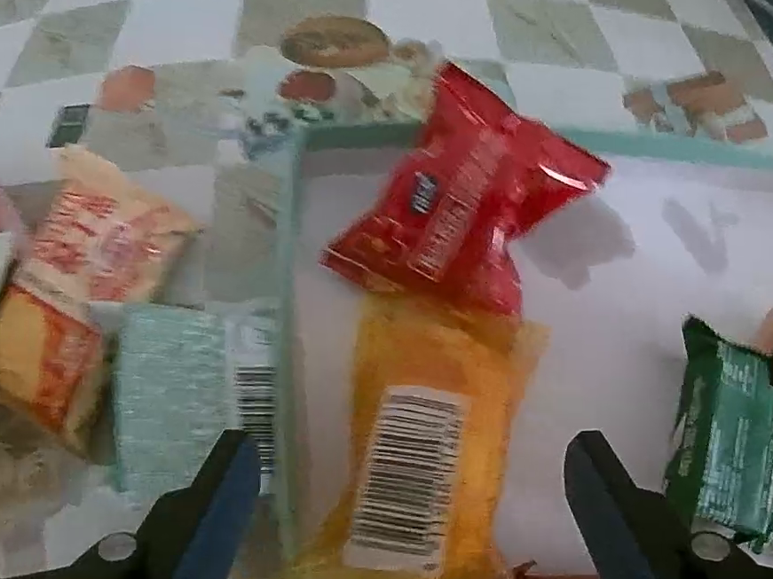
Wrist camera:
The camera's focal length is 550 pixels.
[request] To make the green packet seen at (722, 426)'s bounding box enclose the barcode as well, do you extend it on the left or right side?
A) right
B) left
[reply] B)
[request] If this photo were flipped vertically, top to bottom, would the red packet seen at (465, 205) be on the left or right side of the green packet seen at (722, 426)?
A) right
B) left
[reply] B)
